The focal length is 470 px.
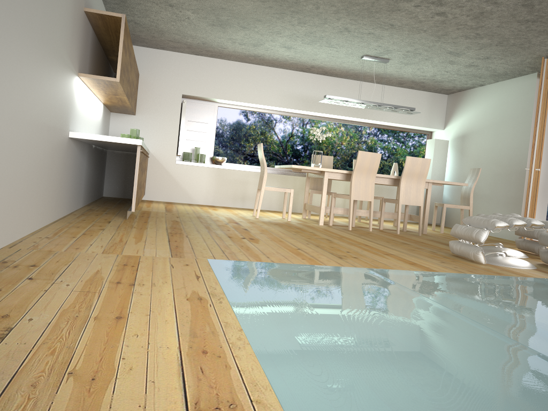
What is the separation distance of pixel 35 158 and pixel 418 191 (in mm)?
4639

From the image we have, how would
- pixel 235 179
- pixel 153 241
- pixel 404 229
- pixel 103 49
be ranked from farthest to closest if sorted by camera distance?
pixel 235 179 > pixel 404 229 > pixel 103 49 > pixel 153 241

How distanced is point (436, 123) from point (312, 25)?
13.5 ft

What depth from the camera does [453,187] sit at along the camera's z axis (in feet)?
27.9

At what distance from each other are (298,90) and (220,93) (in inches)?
54.1

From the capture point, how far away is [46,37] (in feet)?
10.8

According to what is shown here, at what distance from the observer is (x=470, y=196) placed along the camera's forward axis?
7022 mm

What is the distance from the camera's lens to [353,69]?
769cm

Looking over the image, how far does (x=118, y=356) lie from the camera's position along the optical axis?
1368mm

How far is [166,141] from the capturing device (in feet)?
25.5

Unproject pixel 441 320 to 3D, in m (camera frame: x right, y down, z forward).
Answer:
(0.75, 0.58, 2.12)

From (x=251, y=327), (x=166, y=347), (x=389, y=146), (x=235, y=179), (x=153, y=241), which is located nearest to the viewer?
(x=166, y=347)

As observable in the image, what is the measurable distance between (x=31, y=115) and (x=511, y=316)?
121 inches

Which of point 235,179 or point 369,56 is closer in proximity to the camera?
point 369,56

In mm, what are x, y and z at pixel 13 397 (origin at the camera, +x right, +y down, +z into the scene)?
(-594, 470, 1081)

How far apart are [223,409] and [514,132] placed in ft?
23.7

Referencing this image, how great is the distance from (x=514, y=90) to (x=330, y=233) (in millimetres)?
4065

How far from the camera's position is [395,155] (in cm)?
920

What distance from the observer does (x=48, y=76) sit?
11.3 feet

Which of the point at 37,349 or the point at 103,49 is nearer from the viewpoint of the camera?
the point at 37,349

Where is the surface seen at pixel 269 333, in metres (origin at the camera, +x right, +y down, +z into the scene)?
(-0.01, 0.51, 1.70)

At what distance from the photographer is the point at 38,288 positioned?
1981mm

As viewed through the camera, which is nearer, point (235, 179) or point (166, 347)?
point (166, 347)
